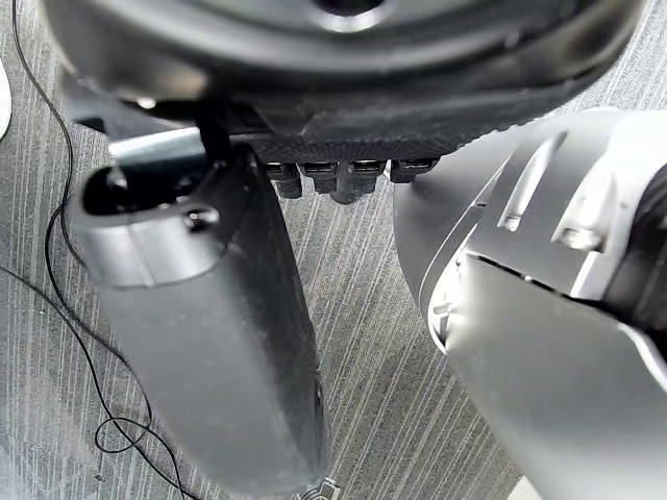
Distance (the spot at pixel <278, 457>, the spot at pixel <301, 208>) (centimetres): 57.5
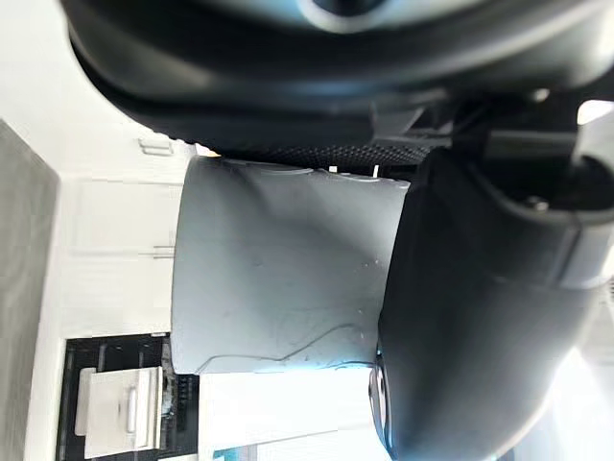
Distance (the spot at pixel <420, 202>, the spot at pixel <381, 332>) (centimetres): 3.4
